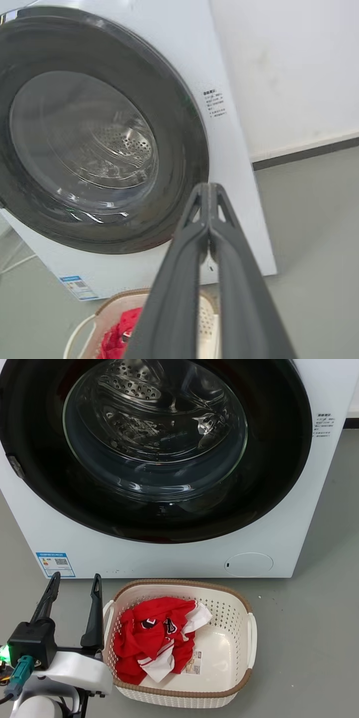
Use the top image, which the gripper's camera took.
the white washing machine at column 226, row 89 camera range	16 inches
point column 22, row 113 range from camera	20 inches
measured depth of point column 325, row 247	26 inches
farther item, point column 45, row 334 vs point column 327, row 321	point column 45, row 334
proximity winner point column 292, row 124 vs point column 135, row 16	point column 135, row 16
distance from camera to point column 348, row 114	37 inches
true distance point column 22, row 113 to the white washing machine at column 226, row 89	16 inches
